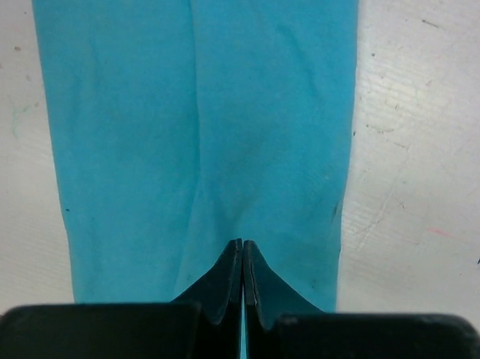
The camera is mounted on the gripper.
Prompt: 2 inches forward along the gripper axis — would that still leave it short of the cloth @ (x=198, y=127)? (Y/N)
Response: Y

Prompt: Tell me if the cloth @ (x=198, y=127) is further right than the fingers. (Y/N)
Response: N

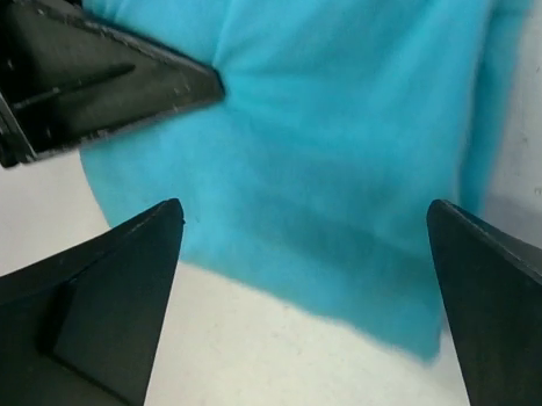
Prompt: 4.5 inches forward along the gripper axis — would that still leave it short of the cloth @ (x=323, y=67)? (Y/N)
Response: N

